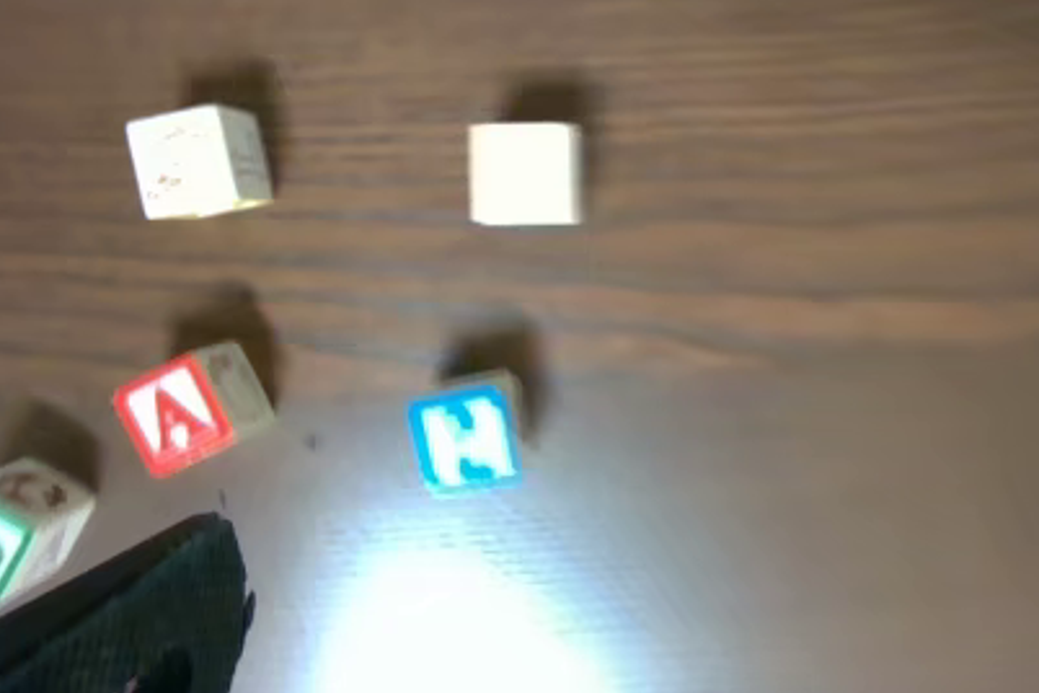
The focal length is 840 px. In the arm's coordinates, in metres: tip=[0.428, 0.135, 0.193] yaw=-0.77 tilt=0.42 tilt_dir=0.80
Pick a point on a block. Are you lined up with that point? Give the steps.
Block: at (195, 146)
Where the gripper would land: (640, 366)
Offset right in the image ≈ -0.138 m
Offset up in the image ≈ 0.071 m
Image right, in the arm's axes = (cos(yaw), sin(yaw)) = (cos(-0.77), sin(-0.77)) = (0.718, -0.696)
Image up, in the arm's axes = (-sin(yaw), cos(yaw)) = (0.696, 0.718)
Move = offset right × image right + offset up × image up = -0.138 × (0.718, -0.696) + 0.071 × (0.696, 0.718) = (-0.050, 0.147) m
Target = tip + move = (0.428, 0.135) + (-0.050, 0.147) = (0.378, 0.282) m
Distance to move = √((-0.050)² + 0.147²) = 0.155 m
Lined up (within 0.02 m)? 0.155 ≥ 0.02, so no
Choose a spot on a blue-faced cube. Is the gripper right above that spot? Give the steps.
Blue-faced cube: at (466, 417)
Where the gripper would land: (640, 366)
Offset right in the image ≈ -0.054 m
Offset up in the image ≈ -0.012 m
Image right, in the arm's axes = (cos(yaw), sin(yaw)) = (cos(-0.77), sin(-0.77)) = (0.718, -0.696)
Image up, in the arm's axes = (-sin(yaw), cos(yaw)) = (0.696, 0.718)
Move = offset right × image right + offset up × image up = -0.054 × (0.718, -0.696) + (-0.012) × (0.696, 0.718) = (-0.047, 0.029) m
Target = tip + move = (0.428, 0.135) + (-0.047, 0.029) = (0.381, 0.164) m
Distance to move = √((-0.047)² + 0.029²) = 0.055 m
Lined up (within 0.02 m)? 0.055 ≥ 0.02, so no
